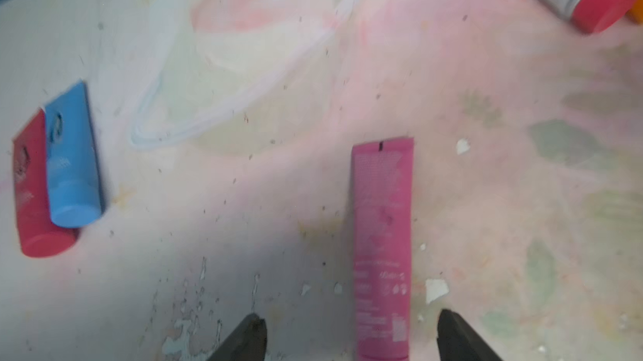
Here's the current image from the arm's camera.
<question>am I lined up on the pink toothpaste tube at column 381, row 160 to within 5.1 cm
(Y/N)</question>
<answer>Y.</answer>
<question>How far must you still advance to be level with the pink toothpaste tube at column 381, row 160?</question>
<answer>0.102 m.</answer>
